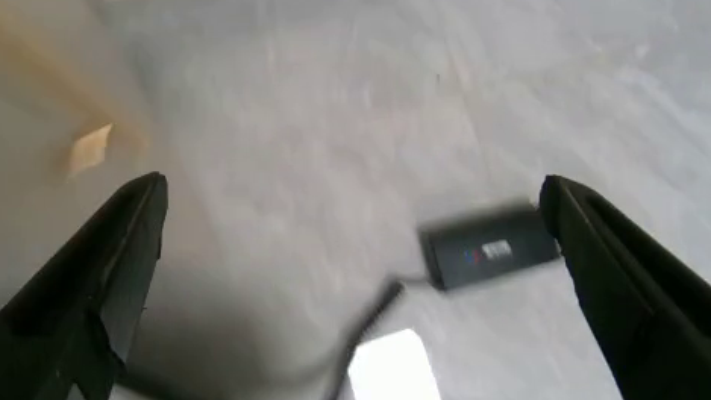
If you measured straight from the point at column 259, row 56 to the point at column 378, row 96 with a ruler, what would you get?
194 millimetres
Less than 450 millimetres between the lens and the point at column 498, row 187? (yes/no)
no
Pick the nearer of the point at column 259, row 56 and the point at column 678, row 303.
the point at column 678, row 303
How far does the point at column 378, row 96 lie from the point of view of this shot?
782 millimetres
